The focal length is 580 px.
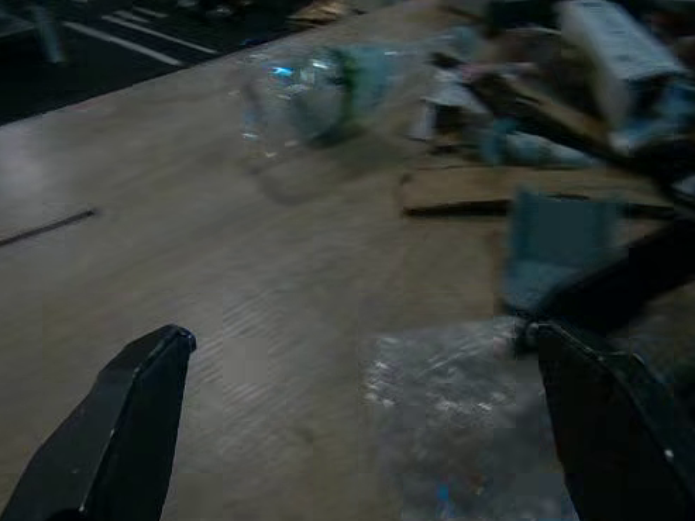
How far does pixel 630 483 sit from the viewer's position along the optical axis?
0.080 meters

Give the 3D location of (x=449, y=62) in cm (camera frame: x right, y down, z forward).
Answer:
(7.3, -14.2, 42.3)

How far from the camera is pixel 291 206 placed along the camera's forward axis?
0.340m

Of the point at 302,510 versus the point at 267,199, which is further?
the point at 267,199

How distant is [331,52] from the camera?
0.373m

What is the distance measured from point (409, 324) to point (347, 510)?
0.090m

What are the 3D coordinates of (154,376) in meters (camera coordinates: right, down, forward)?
(-0.029, 0.018, 0.086)

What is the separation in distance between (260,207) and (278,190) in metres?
0.021

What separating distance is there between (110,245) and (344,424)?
0.581 feet

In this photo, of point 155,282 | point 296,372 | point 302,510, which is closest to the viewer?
point 302,510

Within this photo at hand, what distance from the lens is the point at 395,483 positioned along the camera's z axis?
0.623 feet

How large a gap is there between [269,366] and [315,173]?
0.167m

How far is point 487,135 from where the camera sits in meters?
0.378

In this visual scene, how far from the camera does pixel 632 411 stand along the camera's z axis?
0.261 ft

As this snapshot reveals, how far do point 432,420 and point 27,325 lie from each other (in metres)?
0.188

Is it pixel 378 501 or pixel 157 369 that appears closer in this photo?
pixel 157 369

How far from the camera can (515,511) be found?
182mm

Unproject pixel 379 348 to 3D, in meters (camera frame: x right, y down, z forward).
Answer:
(0.013, 0.036, 0.241)

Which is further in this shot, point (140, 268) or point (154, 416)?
point (140, 268)

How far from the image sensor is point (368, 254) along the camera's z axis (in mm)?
299

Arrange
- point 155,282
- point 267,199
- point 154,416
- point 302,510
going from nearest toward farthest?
point 154,416 → point 302,510 → point 155,282 → point 267,199

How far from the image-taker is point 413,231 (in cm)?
31.5
